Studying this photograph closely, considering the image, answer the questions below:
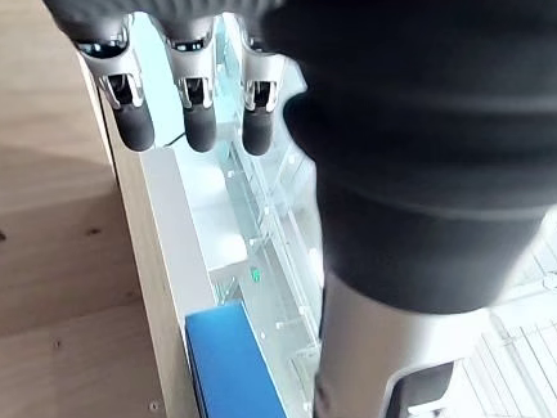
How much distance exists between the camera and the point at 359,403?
0.101 meters

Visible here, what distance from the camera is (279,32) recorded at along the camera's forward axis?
0.062m

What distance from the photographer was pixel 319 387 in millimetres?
107

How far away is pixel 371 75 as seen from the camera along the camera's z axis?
0.171ft

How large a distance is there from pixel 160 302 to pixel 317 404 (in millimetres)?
126

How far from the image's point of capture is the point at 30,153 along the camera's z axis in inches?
7.58

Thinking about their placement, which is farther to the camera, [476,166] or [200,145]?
[200,145]

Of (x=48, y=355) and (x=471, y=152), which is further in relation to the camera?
(x=48, y=355)

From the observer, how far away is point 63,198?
0.761 feet

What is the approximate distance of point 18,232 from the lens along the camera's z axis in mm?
248

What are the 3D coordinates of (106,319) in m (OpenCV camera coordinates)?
(-0.206, 0.132, 0.450)

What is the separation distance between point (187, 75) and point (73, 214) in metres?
0.151

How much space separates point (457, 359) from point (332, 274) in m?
0.031

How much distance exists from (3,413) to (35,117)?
1.170ft

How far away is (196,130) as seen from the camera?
18.4 centimetres

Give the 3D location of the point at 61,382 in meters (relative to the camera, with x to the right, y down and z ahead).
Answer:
(-0.233, 0.186, 0.398)

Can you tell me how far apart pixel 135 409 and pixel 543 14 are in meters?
0.478

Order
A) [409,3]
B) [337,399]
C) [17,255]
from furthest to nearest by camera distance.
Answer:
[17,255], [337,399], [409,3]

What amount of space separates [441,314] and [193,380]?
0.541ft

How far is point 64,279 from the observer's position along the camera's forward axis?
1.095 feet

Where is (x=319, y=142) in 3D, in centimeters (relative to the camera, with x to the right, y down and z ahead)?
(0.6, -1.1, 6.3)

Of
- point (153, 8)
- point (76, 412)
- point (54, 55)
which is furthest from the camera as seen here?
point (76, 412)

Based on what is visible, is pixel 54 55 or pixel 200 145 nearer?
pixel 54 55
